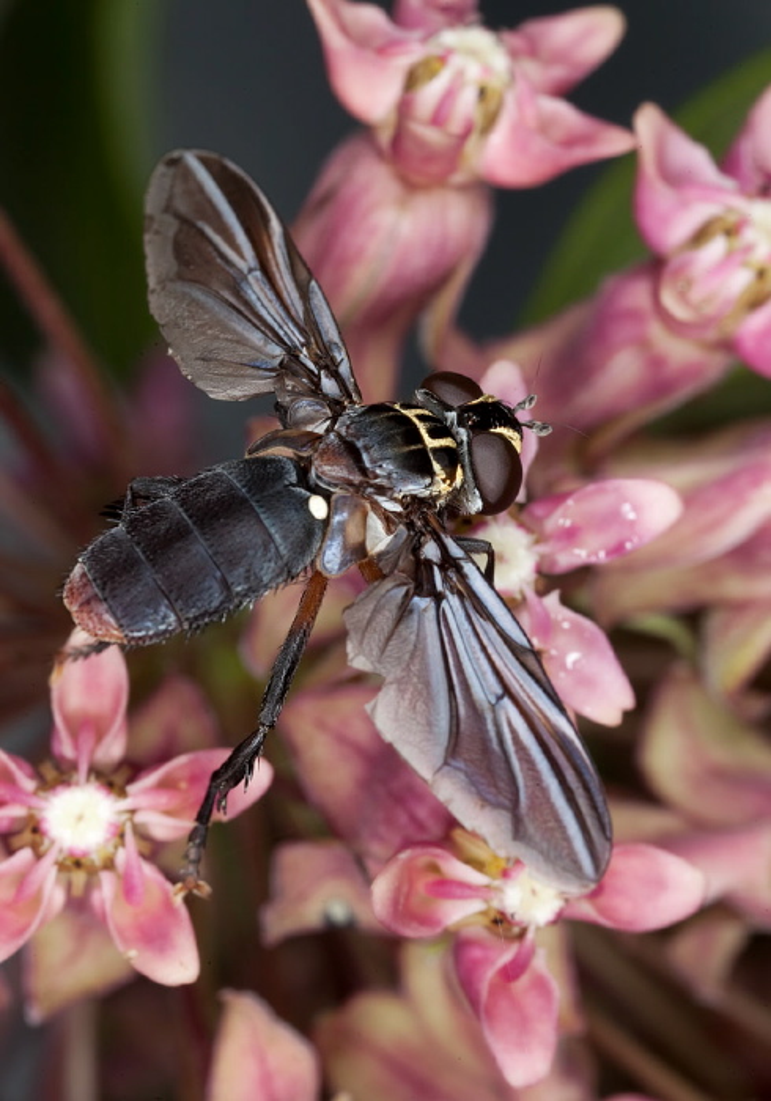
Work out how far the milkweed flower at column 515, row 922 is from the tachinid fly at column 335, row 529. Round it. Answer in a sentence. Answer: The distance from the milkweed flower at column 515, row 922 to the tachinid fly at column 335, row 529 is 1 cm.
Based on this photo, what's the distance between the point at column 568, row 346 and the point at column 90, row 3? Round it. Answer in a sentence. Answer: In the real scene, the point at column 568, row 346 and the point at column 90, row 3 are separated by 2 cm, point to point.
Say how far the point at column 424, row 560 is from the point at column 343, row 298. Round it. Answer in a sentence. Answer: A string stretched from the point at column 424, row 560 to the point at column 343, row 298 would measure 1 cm.
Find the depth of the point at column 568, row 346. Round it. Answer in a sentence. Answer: The point at column 568, row 346 lies at roughly 6 cm from the camera.
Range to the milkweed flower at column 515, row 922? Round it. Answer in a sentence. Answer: The range from the camera to the milkweed flower at column 515, row 922 is 5 cm.
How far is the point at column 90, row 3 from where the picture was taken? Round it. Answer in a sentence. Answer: The estimated depth of the point at column 90, row 3 from the camera is 7 cm.
